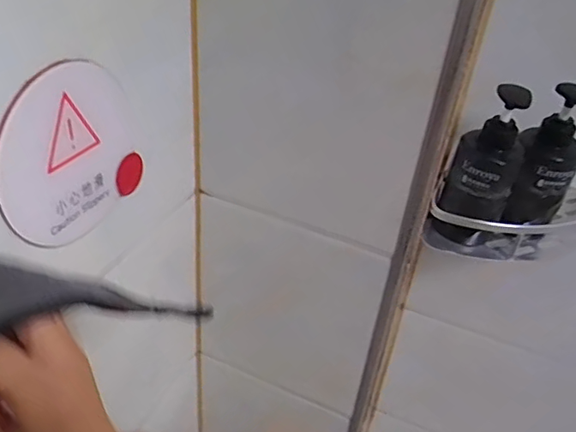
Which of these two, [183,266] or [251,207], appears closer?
[251,207]

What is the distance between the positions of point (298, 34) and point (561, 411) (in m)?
0.879

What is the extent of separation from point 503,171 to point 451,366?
23.38 inches

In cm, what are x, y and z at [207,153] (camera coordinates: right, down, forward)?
(-9.6, -7.5, 62.8)

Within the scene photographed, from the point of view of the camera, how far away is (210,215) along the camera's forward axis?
26.46 inches

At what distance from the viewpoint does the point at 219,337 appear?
781 millimetres

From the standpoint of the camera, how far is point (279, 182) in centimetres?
60.7

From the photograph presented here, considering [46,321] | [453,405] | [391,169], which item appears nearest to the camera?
[46,321]

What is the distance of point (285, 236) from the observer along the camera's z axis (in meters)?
0.644

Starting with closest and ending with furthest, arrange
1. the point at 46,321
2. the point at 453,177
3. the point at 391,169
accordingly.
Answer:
1. the point at 46,321
2. the point at 391,169
3. the point at 453,177

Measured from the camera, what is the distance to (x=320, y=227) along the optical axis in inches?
23.86

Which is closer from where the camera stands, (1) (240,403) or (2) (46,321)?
(2) (46,321)

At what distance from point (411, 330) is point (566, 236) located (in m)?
0.423

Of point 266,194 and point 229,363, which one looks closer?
point 266,194

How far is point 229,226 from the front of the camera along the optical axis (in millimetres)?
673

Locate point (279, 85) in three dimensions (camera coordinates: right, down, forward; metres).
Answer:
(-0.009, -0.136, 0.553)

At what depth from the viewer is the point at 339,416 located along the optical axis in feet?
2.543

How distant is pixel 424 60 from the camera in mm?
441

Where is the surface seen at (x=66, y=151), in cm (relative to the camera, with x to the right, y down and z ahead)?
(-17.3, -5.1, 41.5)

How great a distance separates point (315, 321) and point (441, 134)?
33.1cm

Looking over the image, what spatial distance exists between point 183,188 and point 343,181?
204mm

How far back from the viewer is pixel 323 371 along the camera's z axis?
29.58 inches

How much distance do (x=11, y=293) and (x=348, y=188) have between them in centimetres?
36.7
